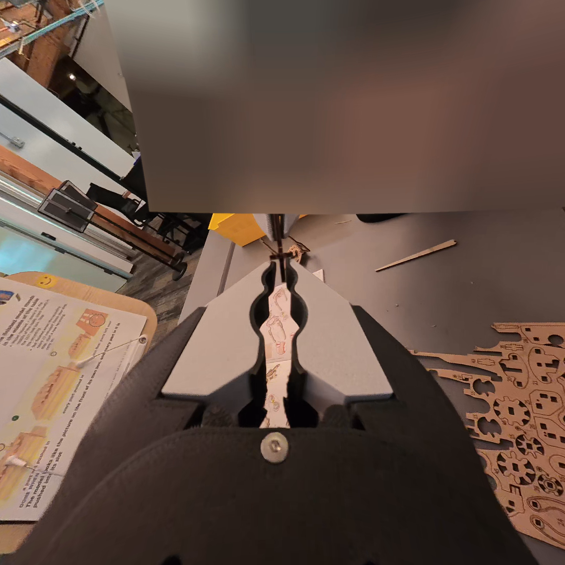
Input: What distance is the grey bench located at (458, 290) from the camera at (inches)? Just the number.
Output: 11.1
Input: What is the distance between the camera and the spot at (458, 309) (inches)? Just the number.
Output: 10.8
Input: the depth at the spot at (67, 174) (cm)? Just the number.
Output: 411.9
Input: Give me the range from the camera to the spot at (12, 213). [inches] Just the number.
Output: 118.8
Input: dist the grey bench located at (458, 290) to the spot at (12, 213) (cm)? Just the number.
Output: 464.6
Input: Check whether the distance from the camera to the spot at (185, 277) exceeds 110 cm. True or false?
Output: true
